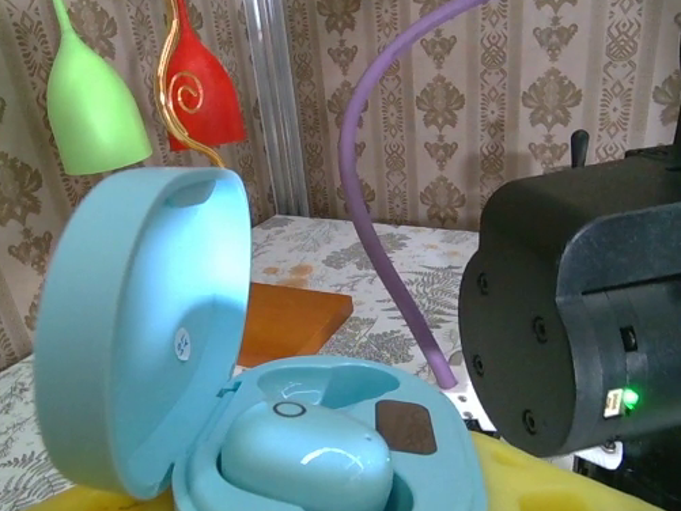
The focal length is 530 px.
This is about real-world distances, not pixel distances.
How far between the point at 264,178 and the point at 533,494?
81.1 cm

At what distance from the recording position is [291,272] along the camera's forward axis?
0.643 meters

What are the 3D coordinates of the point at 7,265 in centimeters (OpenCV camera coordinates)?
(-32.9, 1.0, 50.9)

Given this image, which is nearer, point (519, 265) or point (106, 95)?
point (519, 265)

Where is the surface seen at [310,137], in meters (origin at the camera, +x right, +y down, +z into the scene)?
(-0.048, -0.186, 0.845)

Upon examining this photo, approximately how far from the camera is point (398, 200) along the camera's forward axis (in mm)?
809

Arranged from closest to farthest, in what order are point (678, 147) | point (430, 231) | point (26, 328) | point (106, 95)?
point (678, 147) → point (106, 95) → point (26, 328) → point (430, 231)

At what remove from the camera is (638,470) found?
0.646 ft

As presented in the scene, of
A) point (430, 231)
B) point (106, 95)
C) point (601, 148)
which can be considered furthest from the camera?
point (430, 231)

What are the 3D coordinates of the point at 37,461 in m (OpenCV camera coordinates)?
(-0.223, 0.151, 0.374)

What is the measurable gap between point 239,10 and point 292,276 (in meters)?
0.408

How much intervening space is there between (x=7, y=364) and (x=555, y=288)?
562 millimetres

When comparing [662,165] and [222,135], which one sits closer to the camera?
[662,165]

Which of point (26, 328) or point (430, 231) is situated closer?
point (26, 328)

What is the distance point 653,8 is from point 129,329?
0.673m

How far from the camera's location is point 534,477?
0.247 feet

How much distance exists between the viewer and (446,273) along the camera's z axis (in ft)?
1.967

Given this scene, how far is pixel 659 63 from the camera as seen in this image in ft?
1.928

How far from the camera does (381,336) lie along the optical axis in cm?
49.0

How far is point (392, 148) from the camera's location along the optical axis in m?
0.784

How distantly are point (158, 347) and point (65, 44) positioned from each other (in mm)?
472

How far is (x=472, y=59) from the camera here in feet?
2.237

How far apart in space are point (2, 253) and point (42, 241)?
43mm
